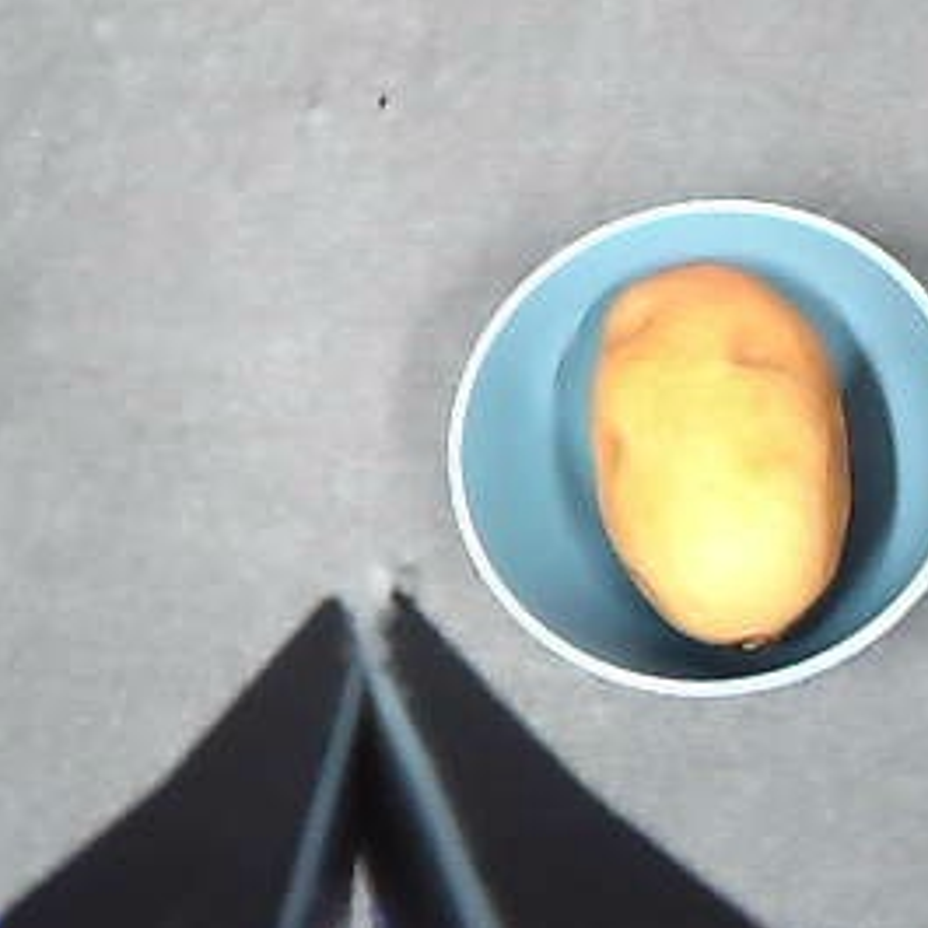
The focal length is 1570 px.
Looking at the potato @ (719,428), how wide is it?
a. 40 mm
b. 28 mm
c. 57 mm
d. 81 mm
c
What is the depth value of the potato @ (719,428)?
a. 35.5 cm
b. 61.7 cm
a
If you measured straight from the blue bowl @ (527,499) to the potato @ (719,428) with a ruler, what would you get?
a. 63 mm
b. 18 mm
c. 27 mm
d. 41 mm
a
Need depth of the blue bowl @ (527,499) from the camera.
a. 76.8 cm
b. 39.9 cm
b
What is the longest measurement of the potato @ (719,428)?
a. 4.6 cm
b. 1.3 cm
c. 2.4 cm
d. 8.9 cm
d
